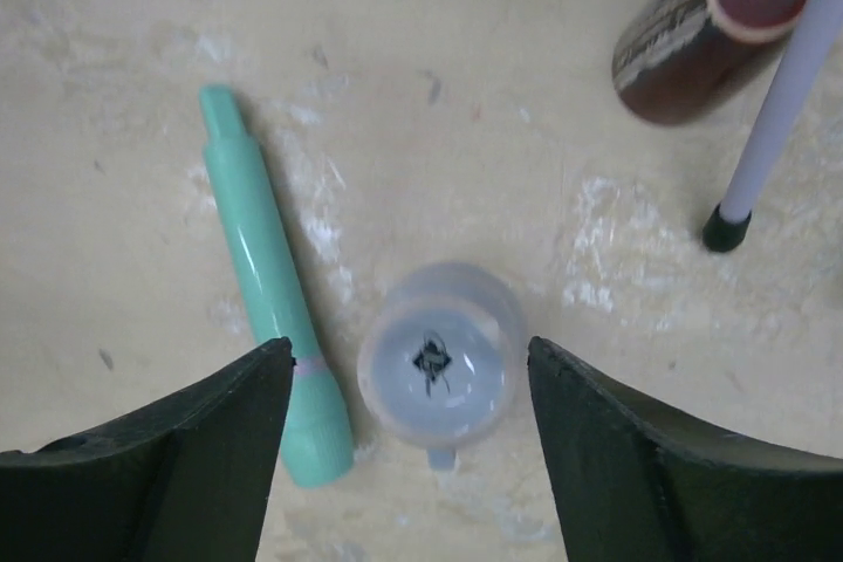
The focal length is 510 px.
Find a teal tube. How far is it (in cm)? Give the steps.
Pixel: (317, 444)
Endpoints: (224, 86), (326, 483)
Size in pixels = sqrt((326 - 224)**2 + (483 - 86)**2) = 410 px
Actual size ~ 23.0 cm
Distance = focal length * actual size / size in pixels = 510 * 23.0 / 410 = 28.6 cm
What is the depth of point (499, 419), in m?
0.209
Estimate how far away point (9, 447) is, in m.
0.345
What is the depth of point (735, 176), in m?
0.239
